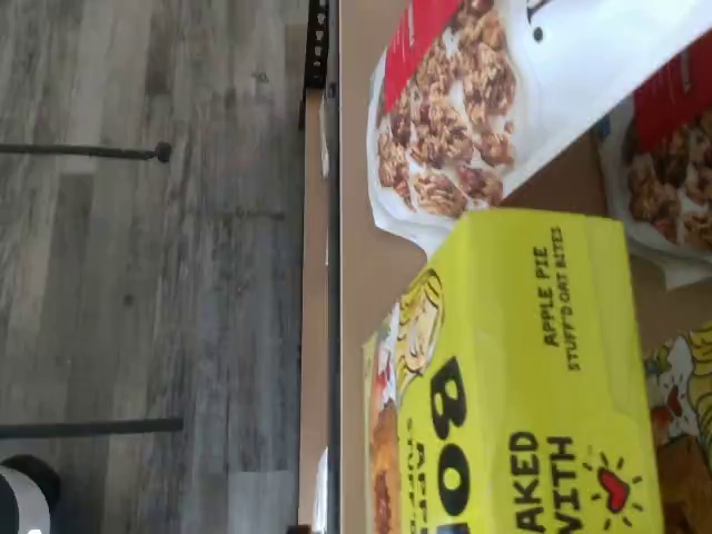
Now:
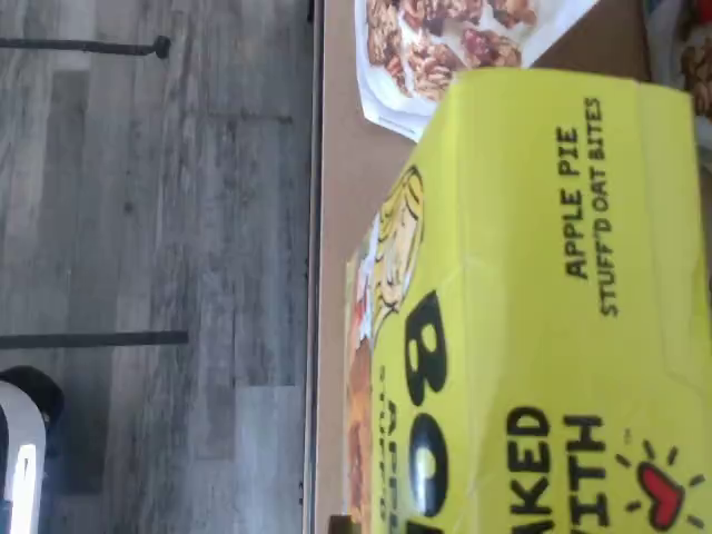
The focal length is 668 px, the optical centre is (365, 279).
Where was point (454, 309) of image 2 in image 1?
[470, 368]
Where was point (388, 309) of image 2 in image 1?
[413, 374]
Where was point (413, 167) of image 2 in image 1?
[431, 270]
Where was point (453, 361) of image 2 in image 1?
[471, 402]
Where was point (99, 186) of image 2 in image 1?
[101, 280]
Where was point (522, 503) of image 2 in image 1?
[521, 496]
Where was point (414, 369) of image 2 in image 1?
[440, 414]
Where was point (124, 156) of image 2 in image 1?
[125, 251]
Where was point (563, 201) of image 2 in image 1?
[540, 295]
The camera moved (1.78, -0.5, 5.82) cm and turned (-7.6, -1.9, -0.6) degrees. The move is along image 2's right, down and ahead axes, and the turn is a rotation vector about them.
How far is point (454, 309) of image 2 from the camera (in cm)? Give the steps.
Match in image 1: (470, 368)
Lens distortion: small
With the camera's turn undone = (470, 368) rotated by (7.6, 1.9, 0.6) degrees = (491, 280)
Shift in x = 491 - 454 = 37 px
Pixels from centre = 491 - 365 = 126 px
Depth = (focal length * move right - pixels from centre * move ahead) / shift = (668 * 1.78 - 126 * 5.82) / 37 = (1189.04 - 733.32) / 37 = 455.72 / 37 = 12.3 cm
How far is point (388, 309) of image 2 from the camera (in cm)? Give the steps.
Match in image 1: (413, 374)
Lens distortion: small
With the camera's turn undone = (413, 374) rotated by (7.6, 1.9, 0.6) degrees = (434, 286)
Shift in x = 434 - 388 = 46 px
Pixels from centre = 434 - 365 = 69 px
Depth = (focal length * move right - pixels from centre * move ahead) / shift = (668 * 1.78 - 69 * 5.82) / 46 = (1189.04 - 401.58) / 46 = 787.46 / 46 = 17.1 cm
